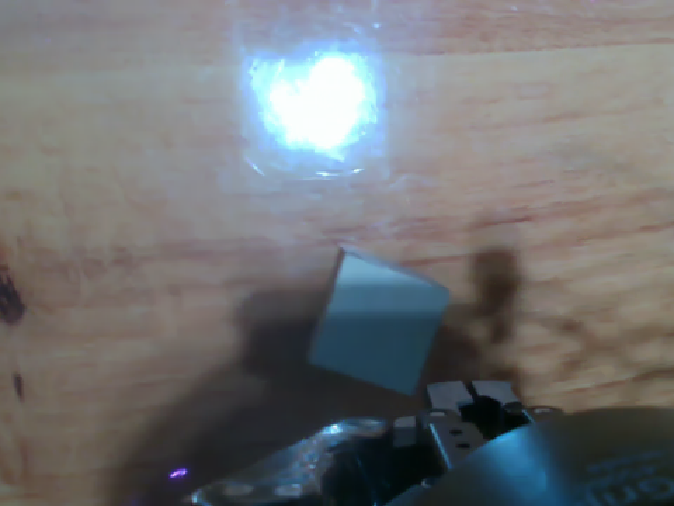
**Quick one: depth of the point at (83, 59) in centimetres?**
31 centimeters, roughly.

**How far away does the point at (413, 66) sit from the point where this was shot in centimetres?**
The depth is 31 centimeters.

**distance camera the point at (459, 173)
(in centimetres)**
31 centimeters or so.

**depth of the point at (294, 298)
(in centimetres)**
Its depth is about 32 centimeters.

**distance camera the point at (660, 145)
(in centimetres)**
Somewhere near 31 centimeters.

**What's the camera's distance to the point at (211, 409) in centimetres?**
Approximately 32 centimeters.

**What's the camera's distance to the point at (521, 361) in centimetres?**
It's 32 centimeters away.

